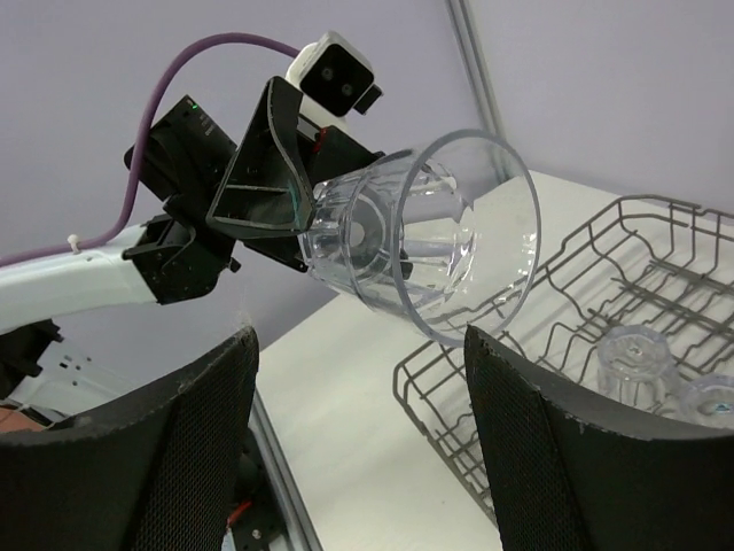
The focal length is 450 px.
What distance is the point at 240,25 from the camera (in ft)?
2.256

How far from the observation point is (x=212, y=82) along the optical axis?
70.3cm

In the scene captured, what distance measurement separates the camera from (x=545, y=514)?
0.085 m

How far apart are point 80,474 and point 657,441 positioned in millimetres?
75

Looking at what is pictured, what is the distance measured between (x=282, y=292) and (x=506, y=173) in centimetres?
76.2

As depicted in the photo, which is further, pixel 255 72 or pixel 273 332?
pixel 273 332

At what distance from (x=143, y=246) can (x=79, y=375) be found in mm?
218

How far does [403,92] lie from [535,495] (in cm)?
85.9

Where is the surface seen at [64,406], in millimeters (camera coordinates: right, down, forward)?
(-317, 138, 469)

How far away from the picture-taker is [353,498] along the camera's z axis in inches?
22.33

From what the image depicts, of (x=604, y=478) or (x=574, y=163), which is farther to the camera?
(x=574, y=163)

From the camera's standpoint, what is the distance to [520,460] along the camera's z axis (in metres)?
0.098

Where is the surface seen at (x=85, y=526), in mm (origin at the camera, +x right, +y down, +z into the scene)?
(-38, 34, 61)

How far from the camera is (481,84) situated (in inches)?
35.17

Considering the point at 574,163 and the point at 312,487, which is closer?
the point at 312,487

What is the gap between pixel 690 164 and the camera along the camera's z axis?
24.80 inches

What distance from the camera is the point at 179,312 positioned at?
32.73 inches
